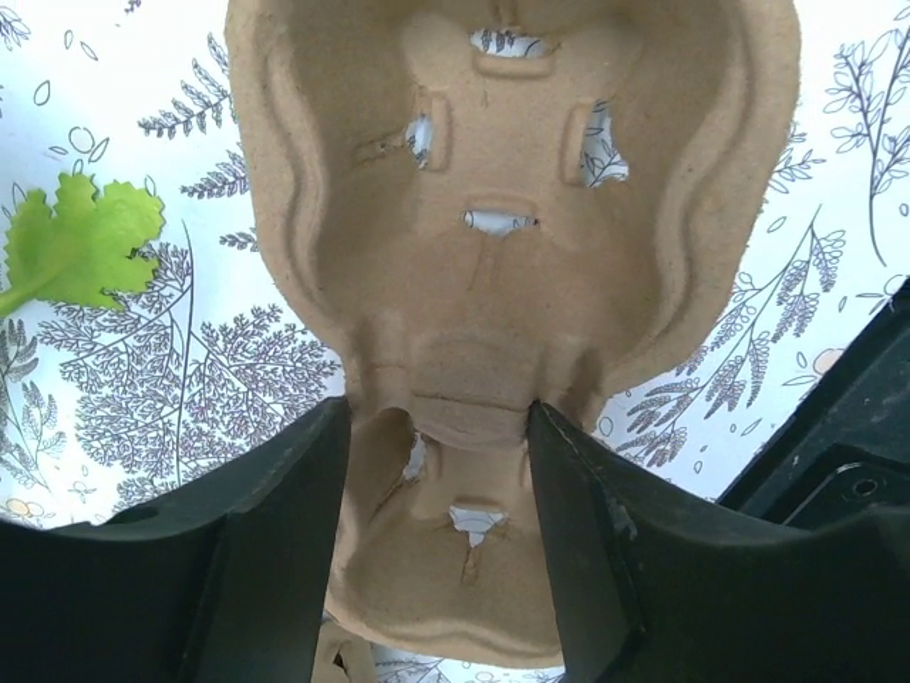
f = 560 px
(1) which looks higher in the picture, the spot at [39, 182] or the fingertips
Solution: The spot at [39, 182]
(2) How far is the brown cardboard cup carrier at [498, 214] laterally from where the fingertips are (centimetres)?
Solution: Right: 1.6 centimetres
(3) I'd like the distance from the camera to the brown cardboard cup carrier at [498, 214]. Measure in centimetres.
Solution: 15.3 centimetres
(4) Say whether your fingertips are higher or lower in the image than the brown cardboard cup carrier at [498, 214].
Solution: Lower
